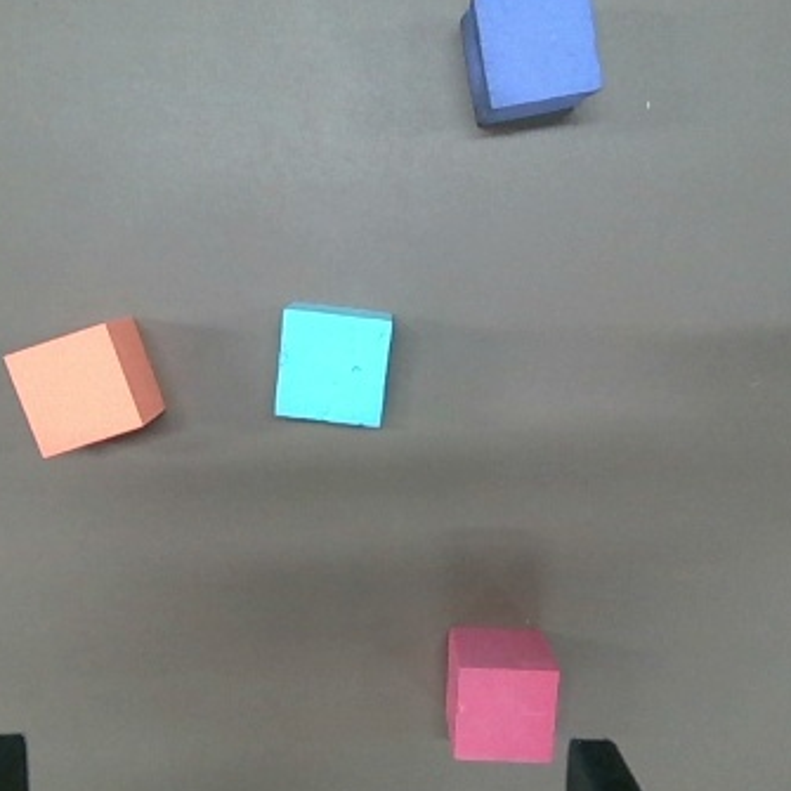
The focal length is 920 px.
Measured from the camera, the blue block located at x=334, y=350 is 49.5 centimetres away.
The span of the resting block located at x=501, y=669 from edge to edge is 6.4 centimetres.
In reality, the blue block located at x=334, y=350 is 5.9 centimetres wide.
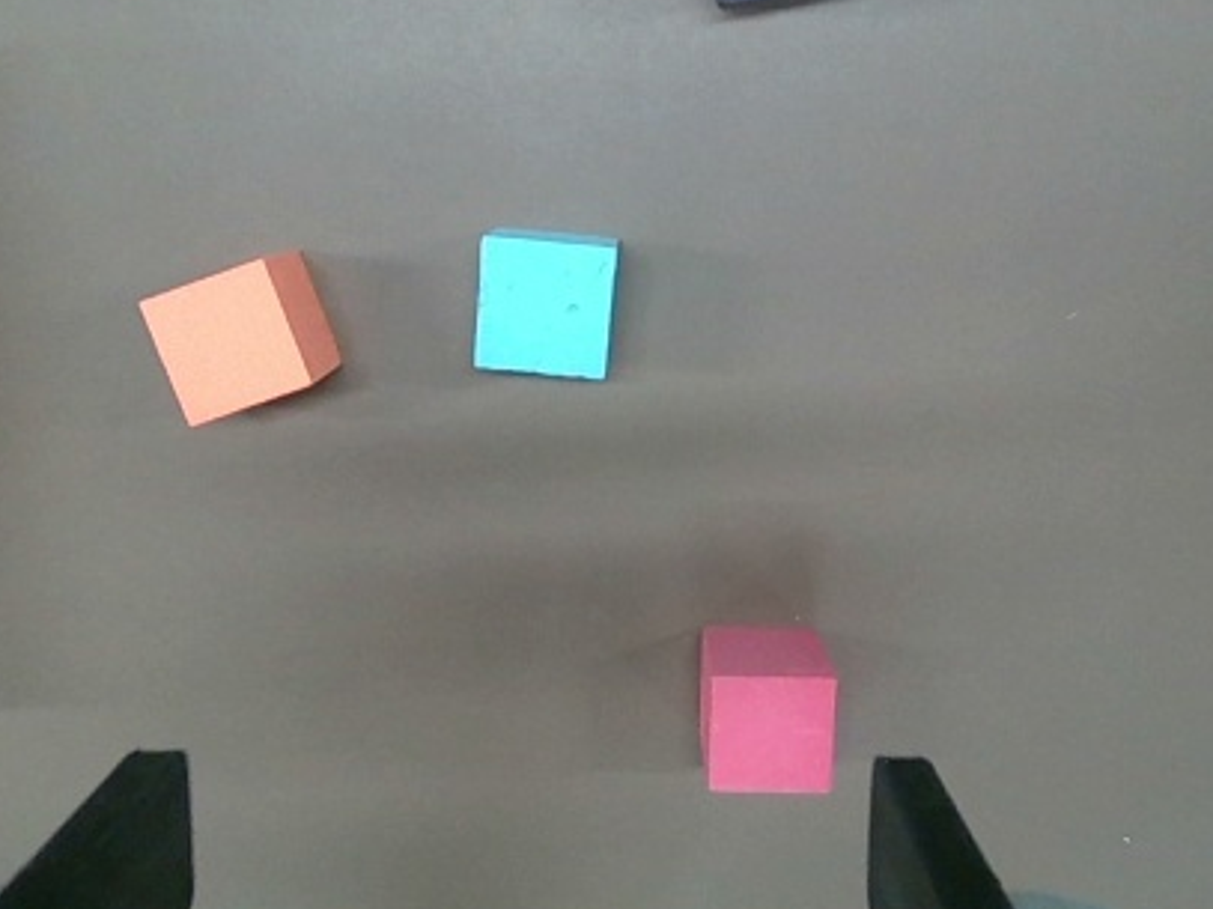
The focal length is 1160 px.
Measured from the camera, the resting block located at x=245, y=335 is 50.6 centimetres away.
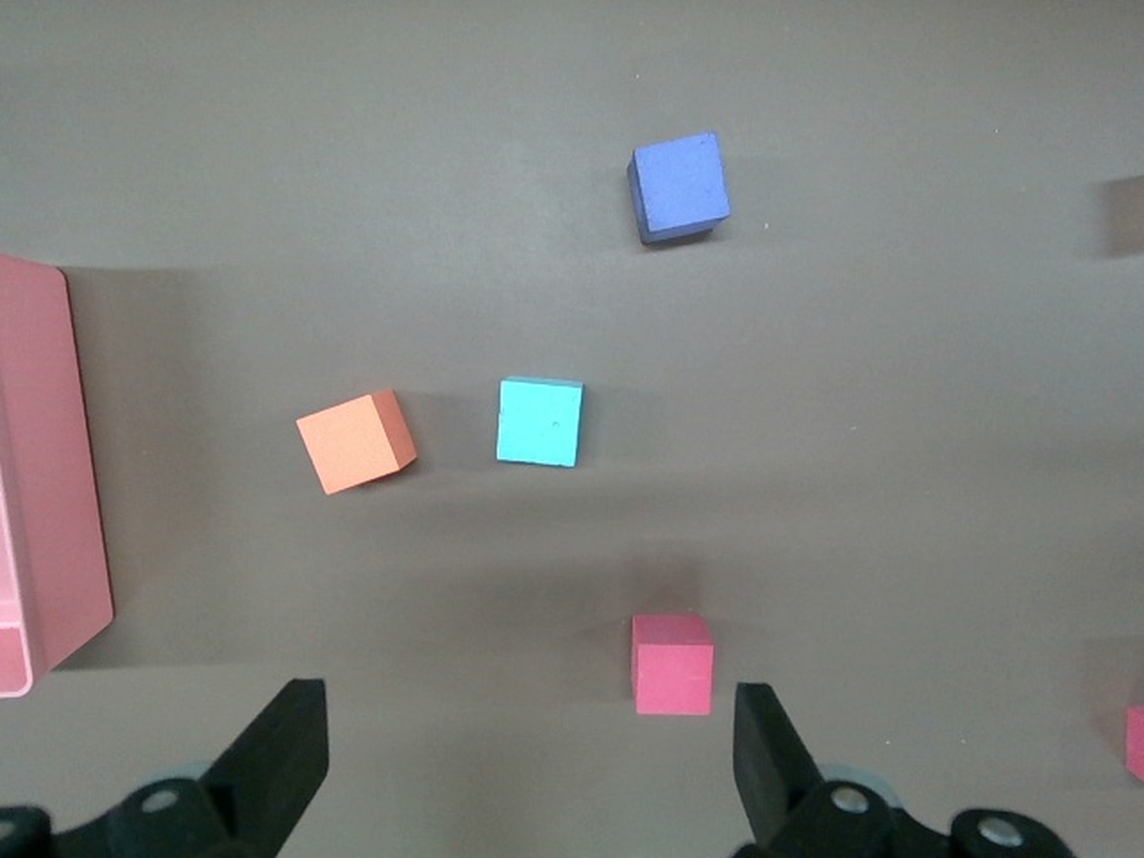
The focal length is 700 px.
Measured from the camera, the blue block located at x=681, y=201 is 48.3 centimetres away.
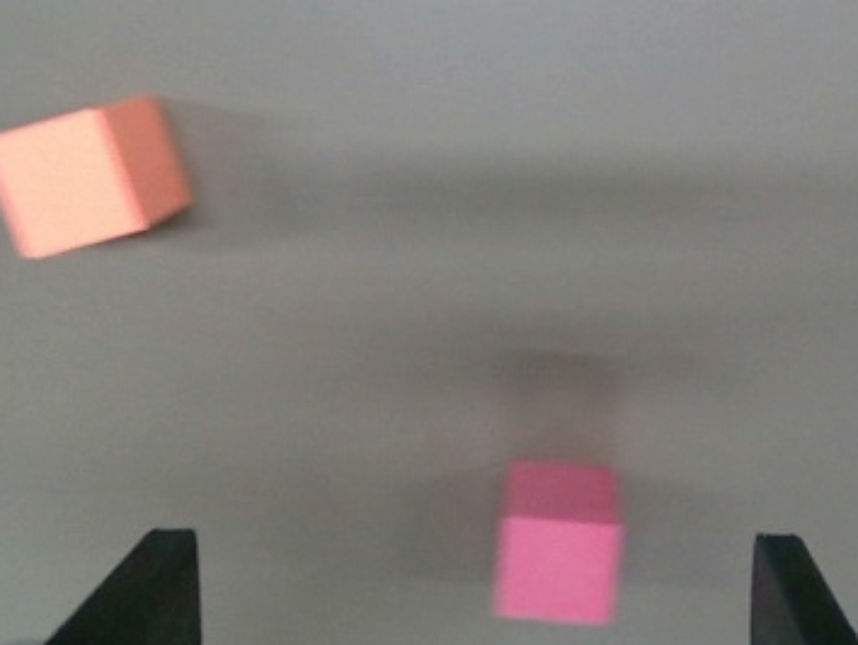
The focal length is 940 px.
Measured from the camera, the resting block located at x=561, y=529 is 47.5 centimetres away.
